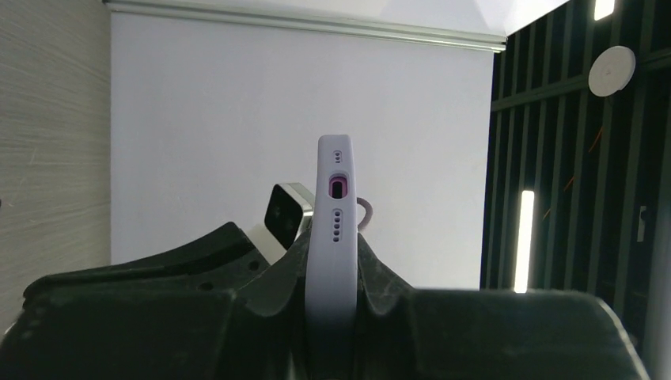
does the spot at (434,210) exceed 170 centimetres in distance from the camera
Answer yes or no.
No

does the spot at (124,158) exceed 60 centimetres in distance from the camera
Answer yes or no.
Yes

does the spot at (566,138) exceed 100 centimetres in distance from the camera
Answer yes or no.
Yes

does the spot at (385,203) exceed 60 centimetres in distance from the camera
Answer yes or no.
Yes

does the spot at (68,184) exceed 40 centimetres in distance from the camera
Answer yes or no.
Yes

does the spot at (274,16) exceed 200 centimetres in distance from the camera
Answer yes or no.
No

